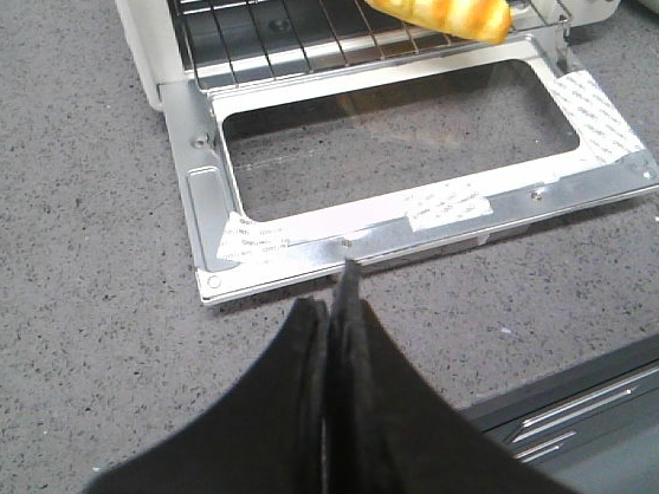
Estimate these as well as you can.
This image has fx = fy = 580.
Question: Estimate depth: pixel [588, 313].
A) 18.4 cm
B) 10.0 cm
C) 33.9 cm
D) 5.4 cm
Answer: C

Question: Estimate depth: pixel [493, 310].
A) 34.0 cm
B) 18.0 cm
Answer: A

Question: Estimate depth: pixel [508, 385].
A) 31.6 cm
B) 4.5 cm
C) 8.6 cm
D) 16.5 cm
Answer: A

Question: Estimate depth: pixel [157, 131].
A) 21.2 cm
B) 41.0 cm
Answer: B

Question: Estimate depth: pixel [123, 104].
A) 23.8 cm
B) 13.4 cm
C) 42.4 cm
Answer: C

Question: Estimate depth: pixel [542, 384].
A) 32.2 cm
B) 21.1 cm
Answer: A

